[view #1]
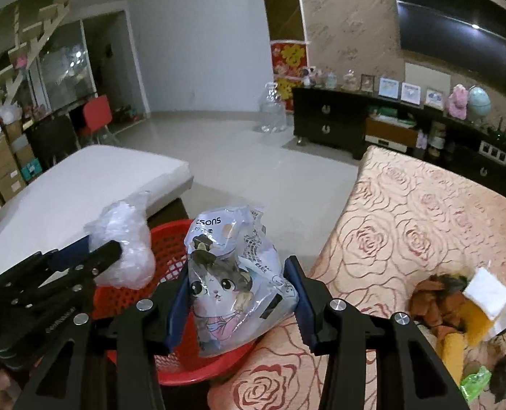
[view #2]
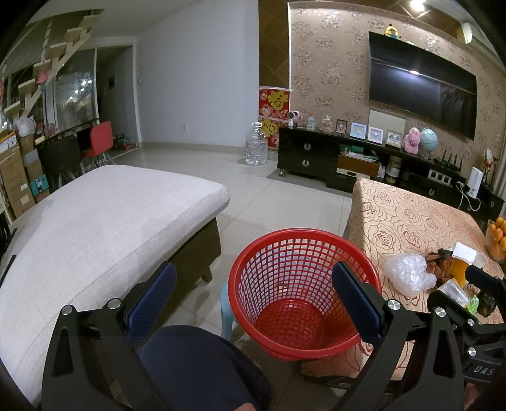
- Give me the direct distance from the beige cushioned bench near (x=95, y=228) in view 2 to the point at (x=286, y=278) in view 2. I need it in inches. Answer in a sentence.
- I'd say 17.8 inches.
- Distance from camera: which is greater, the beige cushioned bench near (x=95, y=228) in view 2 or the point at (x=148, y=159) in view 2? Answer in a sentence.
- That would be the point at (x=148, y=159) in view 2.
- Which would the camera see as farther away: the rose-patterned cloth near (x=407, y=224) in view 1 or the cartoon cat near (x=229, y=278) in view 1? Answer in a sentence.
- My answer is the rose-patterned cloth.
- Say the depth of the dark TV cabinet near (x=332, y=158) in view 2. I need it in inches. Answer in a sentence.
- I'd estimate 55.5 inches.
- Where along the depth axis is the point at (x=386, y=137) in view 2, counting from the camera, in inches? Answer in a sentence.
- I'd say 46.1 inches.
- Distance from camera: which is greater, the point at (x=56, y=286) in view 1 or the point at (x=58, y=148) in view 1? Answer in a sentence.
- The point at (x=58, y=148) in view 1, it's more distant.
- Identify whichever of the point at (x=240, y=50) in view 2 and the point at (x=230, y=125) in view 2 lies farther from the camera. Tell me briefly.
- The point at (x=230, y=125) in view 2, by depth.
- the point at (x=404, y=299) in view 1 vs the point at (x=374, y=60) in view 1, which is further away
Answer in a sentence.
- The point at (x=374, y=60) in view 1 lies farther out.
